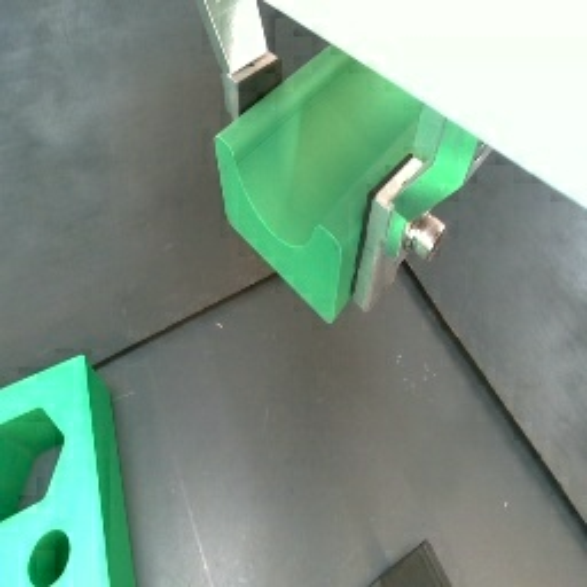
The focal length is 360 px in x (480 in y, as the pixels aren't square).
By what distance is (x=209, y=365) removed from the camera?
0.309 metres

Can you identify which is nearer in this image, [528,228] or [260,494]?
[260,494]

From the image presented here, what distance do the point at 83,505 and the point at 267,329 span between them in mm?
170

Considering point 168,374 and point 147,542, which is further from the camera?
point 168,374

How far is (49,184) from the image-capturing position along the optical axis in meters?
0.266

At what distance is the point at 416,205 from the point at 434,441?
230 mm

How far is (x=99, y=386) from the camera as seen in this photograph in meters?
0.270

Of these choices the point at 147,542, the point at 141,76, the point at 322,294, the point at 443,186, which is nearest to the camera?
the point at 443,186

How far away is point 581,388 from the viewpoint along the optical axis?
0.266 metres

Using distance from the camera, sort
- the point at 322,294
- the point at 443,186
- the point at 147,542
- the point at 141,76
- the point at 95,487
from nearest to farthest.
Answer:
the point at 443,186
the point at 322,294
the point at 95,487
the point at 147,542
the point at 141,76

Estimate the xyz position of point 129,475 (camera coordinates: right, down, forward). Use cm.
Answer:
(-11.8, 10.1, 26.8)

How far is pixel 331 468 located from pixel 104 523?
0.157 metres

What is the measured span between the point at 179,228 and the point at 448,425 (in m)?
0.256

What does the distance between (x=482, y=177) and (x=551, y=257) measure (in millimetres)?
76

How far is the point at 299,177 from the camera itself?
0.492ft

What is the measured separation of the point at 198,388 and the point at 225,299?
0.070 metres

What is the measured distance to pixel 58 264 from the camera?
276 millimetres

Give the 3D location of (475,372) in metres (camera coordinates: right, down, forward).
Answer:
(0.167, 0.051, 0.315)

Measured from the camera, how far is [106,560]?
0.201 m

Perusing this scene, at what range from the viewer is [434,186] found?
3.94 inches

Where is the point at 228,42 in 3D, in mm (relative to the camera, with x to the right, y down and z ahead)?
(-22, -72, 134)

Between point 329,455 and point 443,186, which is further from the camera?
point 329,455

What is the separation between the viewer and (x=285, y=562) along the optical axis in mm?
248
